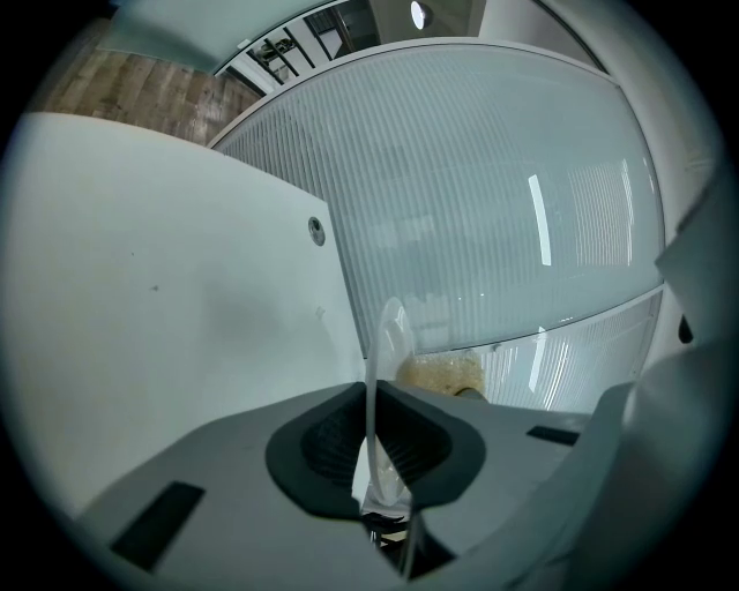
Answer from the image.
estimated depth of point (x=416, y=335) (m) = 0.514
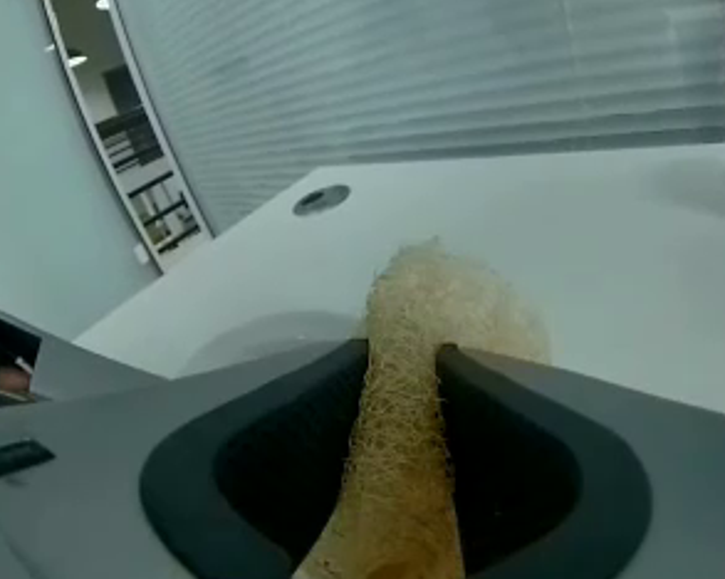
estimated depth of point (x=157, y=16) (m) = 0.569
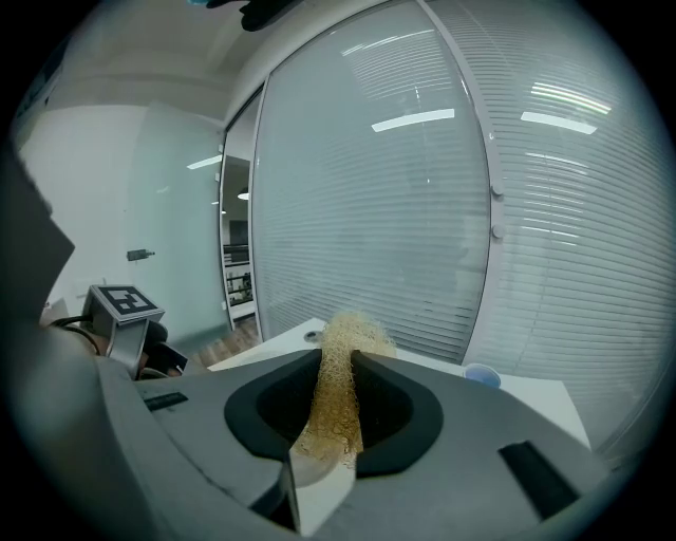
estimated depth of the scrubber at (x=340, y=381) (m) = 0.095
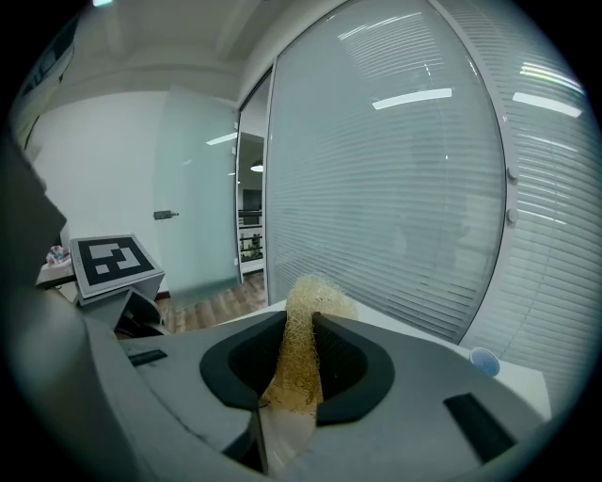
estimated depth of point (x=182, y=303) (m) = 1.210
